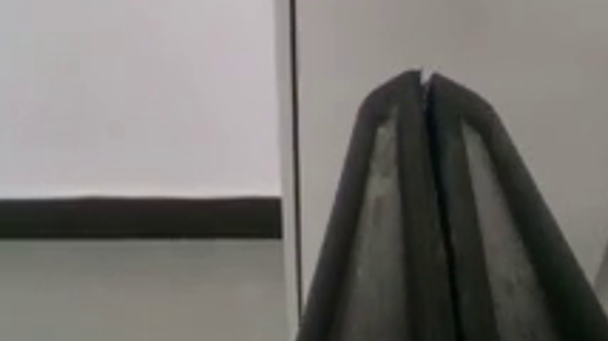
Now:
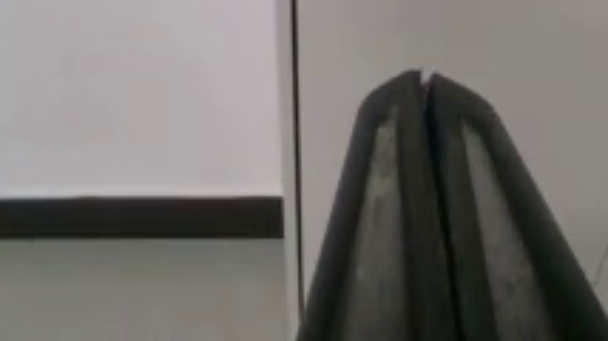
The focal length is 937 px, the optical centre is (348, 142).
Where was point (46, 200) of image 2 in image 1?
[45, 200]
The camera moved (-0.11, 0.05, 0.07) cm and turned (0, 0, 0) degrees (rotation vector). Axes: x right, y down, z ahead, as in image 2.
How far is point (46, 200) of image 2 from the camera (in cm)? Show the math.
Match in image 1: (45, 200)
Lens distortion: small
With the camera's turn undone = (45, 200) rotated by (0, 0, 0) degrees = (45, 200)
Parallax in x = 45 - 46 = -1 px, too small to triangulate
Depth ≈ 106.8 cm
